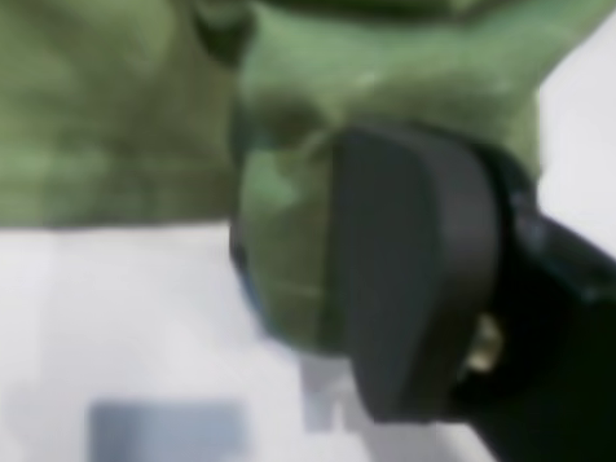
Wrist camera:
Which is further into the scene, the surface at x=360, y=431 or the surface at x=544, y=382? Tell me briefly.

Probably the surface at x=360, y=431.

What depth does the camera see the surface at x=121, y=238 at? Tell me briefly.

It's roughly 14.3cm from the lens.

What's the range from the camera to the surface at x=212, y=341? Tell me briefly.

It's 14.6cm away.

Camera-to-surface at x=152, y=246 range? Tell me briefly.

Depth: 14.4cm.

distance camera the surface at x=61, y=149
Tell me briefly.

Its depth is about 14.1cm.

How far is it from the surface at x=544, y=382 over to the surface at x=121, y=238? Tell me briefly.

The distance is about 8.8cm.

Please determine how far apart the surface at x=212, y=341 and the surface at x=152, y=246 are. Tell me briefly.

Roughly 2.3cm in a straight line.

